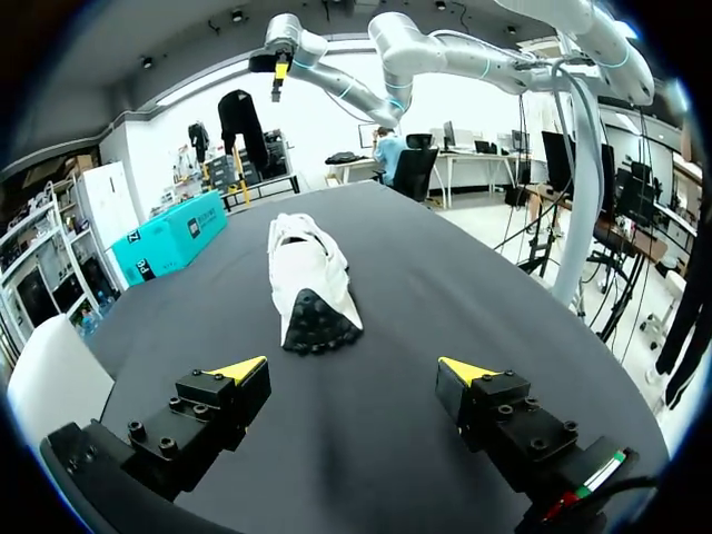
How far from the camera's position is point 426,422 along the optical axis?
155 mm

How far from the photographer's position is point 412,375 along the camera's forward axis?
0.20 metres

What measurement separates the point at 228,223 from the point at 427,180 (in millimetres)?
2126

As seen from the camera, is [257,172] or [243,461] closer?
[243,461]

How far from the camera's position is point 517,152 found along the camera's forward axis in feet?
9.50

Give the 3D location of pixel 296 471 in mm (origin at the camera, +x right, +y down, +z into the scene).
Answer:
(-44, 153, 129)

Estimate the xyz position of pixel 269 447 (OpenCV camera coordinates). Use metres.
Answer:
(-0.071, 0.146, 0.147)

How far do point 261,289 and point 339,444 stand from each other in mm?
283

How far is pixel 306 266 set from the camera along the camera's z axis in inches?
8.64

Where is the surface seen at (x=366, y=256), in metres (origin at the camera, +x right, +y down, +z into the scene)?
(0.022, -0.029, 0.415)

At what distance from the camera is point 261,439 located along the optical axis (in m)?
0.15

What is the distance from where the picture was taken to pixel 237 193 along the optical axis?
255.2 cm

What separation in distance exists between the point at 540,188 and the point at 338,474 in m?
1.27

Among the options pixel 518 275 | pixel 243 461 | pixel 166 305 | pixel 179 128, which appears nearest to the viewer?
pixel 243 461

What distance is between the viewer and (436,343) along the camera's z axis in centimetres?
22.6

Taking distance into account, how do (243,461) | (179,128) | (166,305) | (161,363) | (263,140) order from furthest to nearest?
(179,128) > (263,140) > (166,305) > (161,363) > (243,461)

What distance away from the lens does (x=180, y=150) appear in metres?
2.54

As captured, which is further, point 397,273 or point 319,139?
point 319,139

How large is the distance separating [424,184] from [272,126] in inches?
86.70

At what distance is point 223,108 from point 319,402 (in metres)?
2.56

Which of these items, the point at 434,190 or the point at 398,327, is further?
the point at 434,190

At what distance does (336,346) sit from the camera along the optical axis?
24.1 centimetres

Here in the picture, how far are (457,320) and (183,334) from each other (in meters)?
0.39
